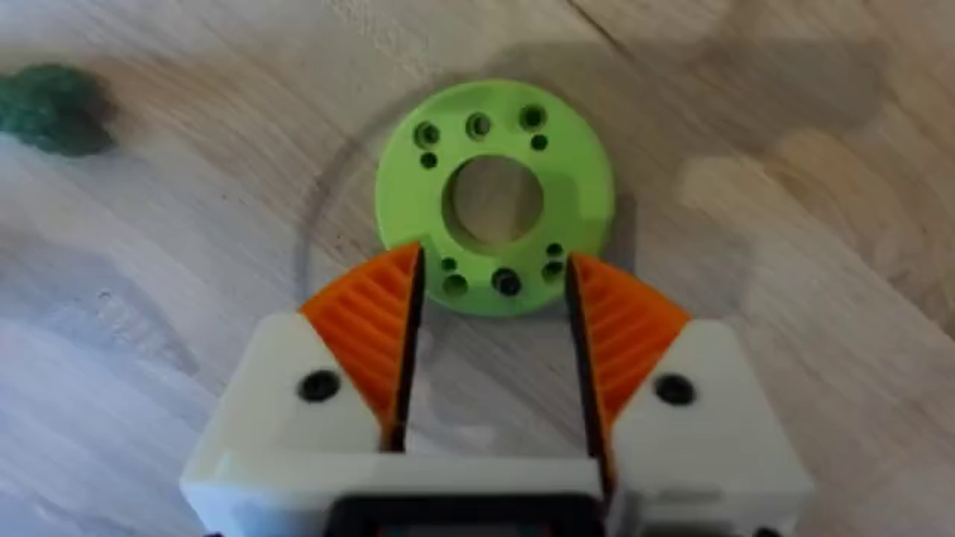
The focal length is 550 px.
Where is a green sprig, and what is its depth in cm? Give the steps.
Pixel: (57, 108)
Edge pixels: (57, 64), (57, 152)
Apparent size = 152 − 64 = 88 px
True size ≈ 3.4 cm
Depth = focal length × true size / apparent size = 550 × 3.4 / 88 = 21.2 cm
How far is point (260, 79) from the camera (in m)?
0.223
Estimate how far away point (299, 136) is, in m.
0.227
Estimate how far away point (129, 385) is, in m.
0.260
